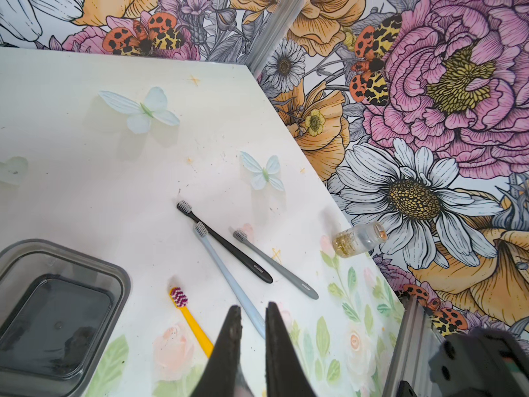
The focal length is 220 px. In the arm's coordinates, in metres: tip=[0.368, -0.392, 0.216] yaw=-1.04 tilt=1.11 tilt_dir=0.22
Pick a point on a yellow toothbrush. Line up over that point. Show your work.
Yellow toothbrush: at (179, 298)
Spot straight below the gripper: (153, 331)
Error right in the image ≈ 0.019 m
Error up in the image ≈ 0.032 m
Image right, in the arm's axes = (cos(yaw), sin(yaw)) = (cos(-1.04), sin(-1.04)) = (0.506, -0.862)
Image up, in the arm's axes = (-sin(yaw), cos(yaw)) = (0.862, 0.506)
Move = error right × image right + error up × image up = 0.019 × (0.506, -0.862) + 0.032 × (0.862, 0.506) = (0.037, 0.000) m
New position = tip + move = (0.368, -0.392) + (0.037, 0.000) = (0.405, -0.392) m
Length of the move = √(0.037² + 0.000²) = 0.037 m
Lined up before moving (within 0.02 m)? 0.037 ≥ 0.02, so no
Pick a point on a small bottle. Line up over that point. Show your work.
Small bottle: at (361, 237)
Spot straight below the gripper: (153, 331)
Error right in the image ≈ 0.340 m
Error up in the image ≈ 0.151 m
Image right, in the arm's axes = (cos(yaw), sin(yaw)) = (cos(-1.04), sin(-1.04)) = (0.506, -0.862)
Image up, in the arm's axes = (-sin(yaw), cos(yaw)) = (0.862, 0.506)
Move = error right × image right + error up × image up = 0.340 × (0.506, -0.862) + 0.151 × (0.862, 0.506) = (0.302, -0.217) m
New position = tip + move = (0.368, -0.392) + (0.302, -0.217) = (0.670, -0.609) m
Length of the move = √(0.302² + (-0.217)²) = 0.372 m
Lined up before moving (within 0.02 m)? 0.372 ≥ 0.02, so no
